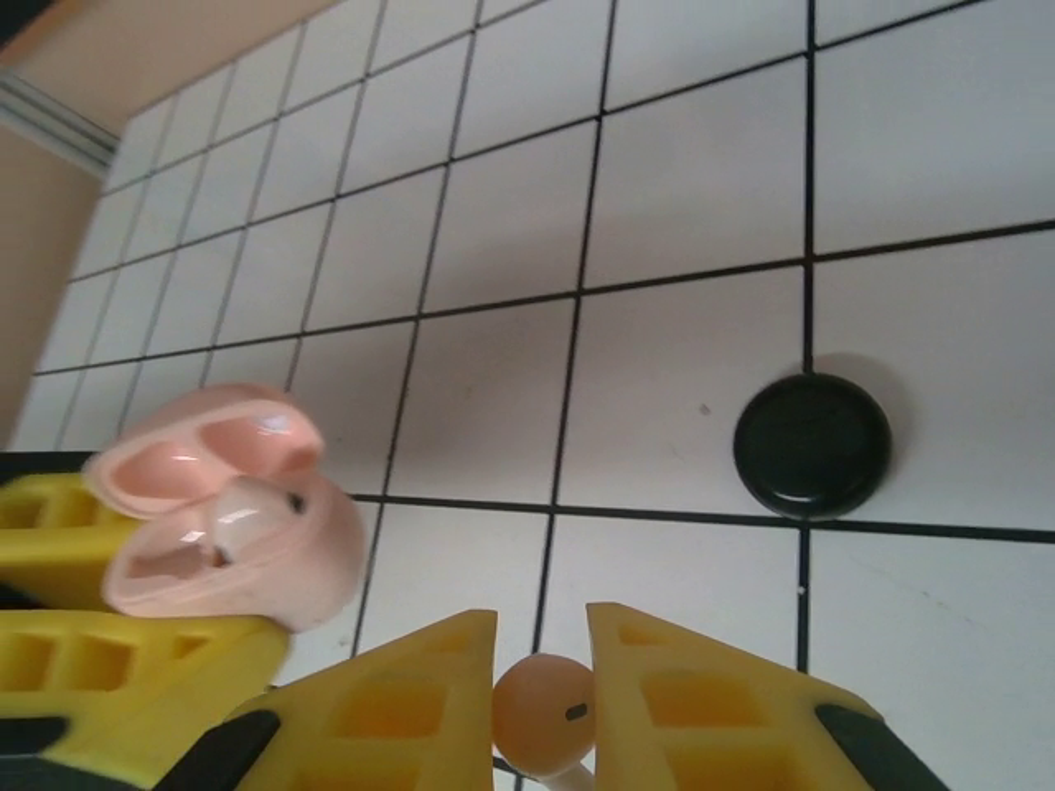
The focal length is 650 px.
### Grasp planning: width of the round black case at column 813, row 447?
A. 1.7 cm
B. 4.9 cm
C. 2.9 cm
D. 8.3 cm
B

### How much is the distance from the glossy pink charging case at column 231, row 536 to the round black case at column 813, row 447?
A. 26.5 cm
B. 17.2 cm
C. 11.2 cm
B

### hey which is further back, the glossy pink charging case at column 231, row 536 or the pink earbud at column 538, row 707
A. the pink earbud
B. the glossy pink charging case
B

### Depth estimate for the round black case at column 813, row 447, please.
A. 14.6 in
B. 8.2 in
B

